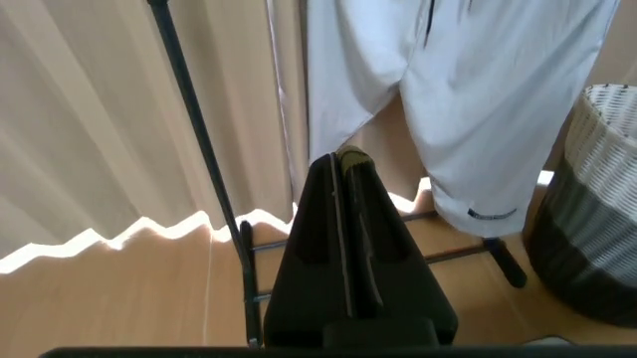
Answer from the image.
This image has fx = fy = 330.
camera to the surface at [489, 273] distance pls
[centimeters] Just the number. 93.8
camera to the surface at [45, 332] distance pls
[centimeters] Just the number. 86.9
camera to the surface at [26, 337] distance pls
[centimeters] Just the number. 86.1
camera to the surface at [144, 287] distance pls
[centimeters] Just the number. 94.5
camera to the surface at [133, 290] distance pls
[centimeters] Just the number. 94.2
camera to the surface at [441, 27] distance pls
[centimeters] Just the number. 51.3
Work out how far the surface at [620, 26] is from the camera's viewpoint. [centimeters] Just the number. 79.7
